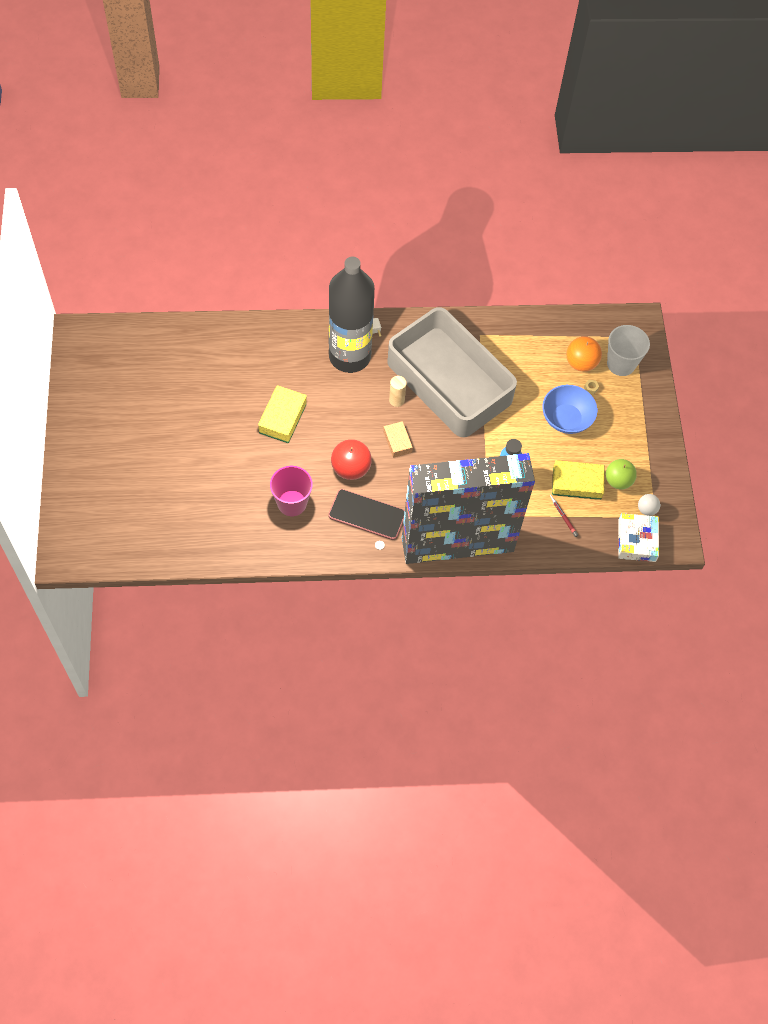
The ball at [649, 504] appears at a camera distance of 2.59 m.
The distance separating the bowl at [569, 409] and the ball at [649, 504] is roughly 0.27 m.
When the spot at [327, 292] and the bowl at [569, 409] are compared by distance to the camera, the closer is the bowl at [569, 409].
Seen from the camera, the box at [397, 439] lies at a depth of 2.66 m.
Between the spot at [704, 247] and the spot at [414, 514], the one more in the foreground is the spot at [414, 514].
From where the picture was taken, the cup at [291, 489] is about 2.62 m away.
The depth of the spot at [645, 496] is 2.60 m.
